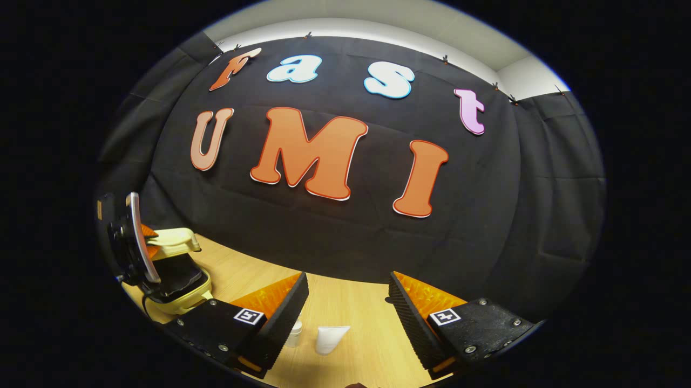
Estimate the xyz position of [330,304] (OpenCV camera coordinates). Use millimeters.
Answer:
(-55, 385, 453)

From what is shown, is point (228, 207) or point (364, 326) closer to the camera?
point (364, 326)

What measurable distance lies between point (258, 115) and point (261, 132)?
86mm

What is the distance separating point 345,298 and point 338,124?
65.8 centimetres

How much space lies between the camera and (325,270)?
61.6cm

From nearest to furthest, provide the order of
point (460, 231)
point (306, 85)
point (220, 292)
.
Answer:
point (220, 292) < point (306, 85) < point (460, 231)

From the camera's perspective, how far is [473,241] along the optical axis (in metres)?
0.557

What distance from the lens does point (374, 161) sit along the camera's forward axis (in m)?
0.525

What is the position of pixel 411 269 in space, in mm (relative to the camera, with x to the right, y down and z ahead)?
(253, 318, 600)

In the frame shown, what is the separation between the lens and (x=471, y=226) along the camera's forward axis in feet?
1.801

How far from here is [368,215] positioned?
0.559m

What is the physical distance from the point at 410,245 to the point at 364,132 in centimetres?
47.0

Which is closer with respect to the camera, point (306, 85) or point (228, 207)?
point (306, 85)

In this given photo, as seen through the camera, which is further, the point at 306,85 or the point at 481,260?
the point at 481,260

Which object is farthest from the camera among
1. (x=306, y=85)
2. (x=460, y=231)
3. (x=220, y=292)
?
(x=460, y=231)

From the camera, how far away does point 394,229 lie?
56.7cm

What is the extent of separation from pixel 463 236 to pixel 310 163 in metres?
0.648

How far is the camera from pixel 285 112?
499 millimetres

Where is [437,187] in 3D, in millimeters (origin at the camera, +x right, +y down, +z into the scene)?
(308, -44, 533)

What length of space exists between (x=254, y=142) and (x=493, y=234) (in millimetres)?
1052

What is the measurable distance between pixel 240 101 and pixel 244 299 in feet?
2.474

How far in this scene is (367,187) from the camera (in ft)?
1.774

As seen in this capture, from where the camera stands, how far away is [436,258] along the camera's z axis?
22.94 inches
